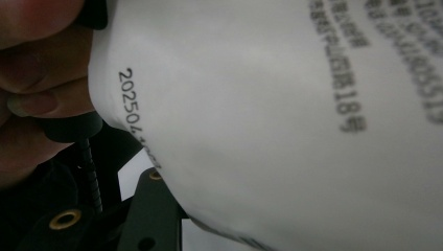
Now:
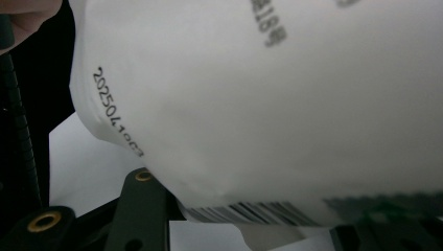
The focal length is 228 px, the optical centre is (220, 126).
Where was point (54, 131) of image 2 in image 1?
[124, 168]
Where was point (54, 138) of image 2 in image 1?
[125, 175]
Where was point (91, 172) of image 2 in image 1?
hidden
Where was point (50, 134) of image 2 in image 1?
[120, 171]
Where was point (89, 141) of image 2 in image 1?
hidden
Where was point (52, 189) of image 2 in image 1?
hidden
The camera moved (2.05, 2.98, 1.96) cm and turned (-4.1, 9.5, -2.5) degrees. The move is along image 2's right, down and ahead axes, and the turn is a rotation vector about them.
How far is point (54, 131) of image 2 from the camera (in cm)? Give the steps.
Same point in image 1: (124, 168)
Lens distortion: small
Without the rotation = (124, 168) rotated by (4.1, -9.5, 2.5) degrees = (75, 149)
Parallax in x = 75 - 54 = 21 px
Pixels from centre = 75 - 220 = -145 px
Depth = (focal length * move right - pixels from centre * move ahead) / parallax = (228 * 2.05 - (-145) * 1.96) / 21 = (467.4 - (-284.2)) / 21 = 751.6 / 21 = 35.8 cm
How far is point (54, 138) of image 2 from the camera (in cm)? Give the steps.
Same point in image 1: (125, 175)
Lens distortion: small
Without the rotation = (125, 175) rotated by (4.1, -9.5, 2.5) degrees = (77, 156)
Parallax in x = 77 - 54 = 23 px
Pixels from centre = 77 - 220 = -143 px
Depth = (focal length * move right - pixels from centre * move ahead) / parallax = (228 * 2.05 - (-143) * 1.96) / 23 = (467.4 - (-280.28)) / 23 = 747.68 / 23 = 32.5 cm
